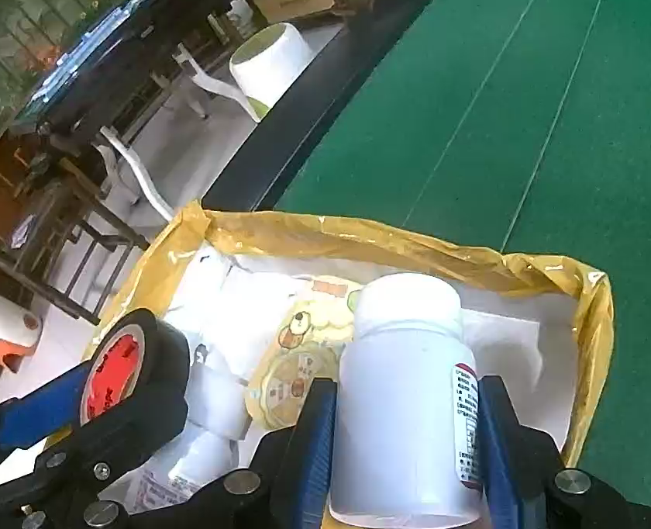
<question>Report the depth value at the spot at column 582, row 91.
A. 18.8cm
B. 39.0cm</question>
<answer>A. 18.8cm</answer>
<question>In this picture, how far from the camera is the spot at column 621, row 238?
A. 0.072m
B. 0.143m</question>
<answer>B. 0.143m</answer>
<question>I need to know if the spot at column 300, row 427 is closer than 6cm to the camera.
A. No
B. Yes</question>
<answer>A. No</answer>
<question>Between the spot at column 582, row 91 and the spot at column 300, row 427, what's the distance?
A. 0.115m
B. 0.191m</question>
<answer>B. 0.191m</answer>
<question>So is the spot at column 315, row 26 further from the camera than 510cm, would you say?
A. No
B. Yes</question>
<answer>A. No</answer>
